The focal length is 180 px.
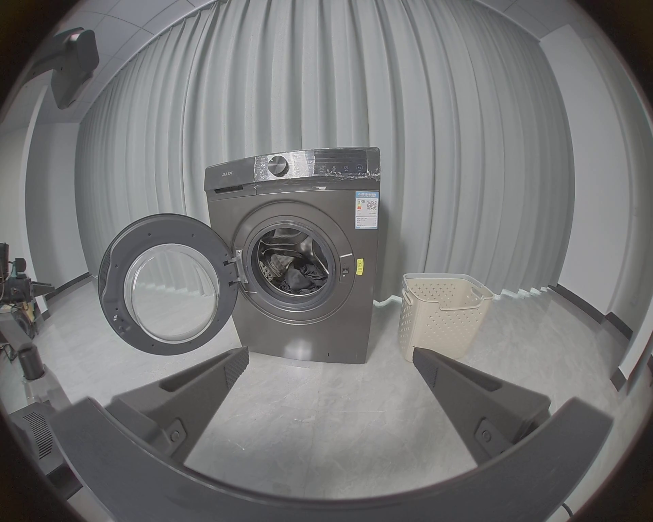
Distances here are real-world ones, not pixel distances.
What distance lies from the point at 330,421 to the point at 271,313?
1.509ft

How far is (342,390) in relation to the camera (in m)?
0.596

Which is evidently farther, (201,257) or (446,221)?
(446,221)

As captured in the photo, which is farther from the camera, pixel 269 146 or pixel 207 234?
pixel 269 146

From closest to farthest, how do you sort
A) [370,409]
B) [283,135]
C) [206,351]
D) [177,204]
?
[370,409] → [206,351] → [283,135] → [177,204]

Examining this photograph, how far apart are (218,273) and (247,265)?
108 mm

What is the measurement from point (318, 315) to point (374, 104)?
114.7cm

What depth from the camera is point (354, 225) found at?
51.4 cm

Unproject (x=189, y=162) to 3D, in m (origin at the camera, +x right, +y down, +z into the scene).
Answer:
(-0.975, -0.695, 0.955)

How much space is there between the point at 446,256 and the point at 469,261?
203 millimetres

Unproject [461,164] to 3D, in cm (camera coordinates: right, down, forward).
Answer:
(83.4, -59.8, 84.8)

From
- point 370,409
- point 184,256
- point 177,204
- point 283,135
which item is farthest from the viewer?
point 177,204

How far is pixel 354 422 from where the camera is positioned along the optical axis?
0.468 metres

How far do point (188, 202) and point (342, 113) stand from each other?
117.3cm

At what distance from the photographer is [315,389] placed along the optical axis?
1.991ft

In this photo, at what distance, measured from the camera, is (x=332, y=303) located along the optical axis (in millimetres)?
617

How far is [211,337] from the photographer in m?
0.531

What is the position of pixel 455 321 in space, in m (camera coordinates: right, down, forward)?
(0.515, 0.245, 0.591)

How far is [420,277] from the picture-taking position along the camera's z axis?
802mm

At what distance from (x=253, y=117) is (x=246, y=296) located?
1.038 meters

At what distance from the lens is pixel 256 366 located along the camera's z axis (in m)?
0.703

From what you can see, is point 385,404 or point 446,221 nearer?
point 385,404

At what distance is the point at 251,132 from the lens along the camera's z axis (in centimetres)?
89.1
